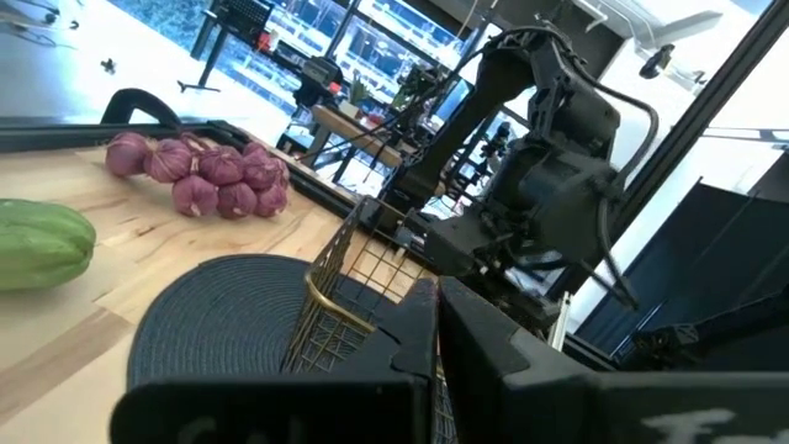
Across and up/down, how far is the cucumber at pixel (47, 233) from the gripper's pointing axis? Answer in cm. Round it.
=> 24 cm to the left, 4 cm down
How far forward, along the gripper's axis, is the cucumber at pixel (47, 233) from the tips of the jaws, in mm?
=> 142 mm
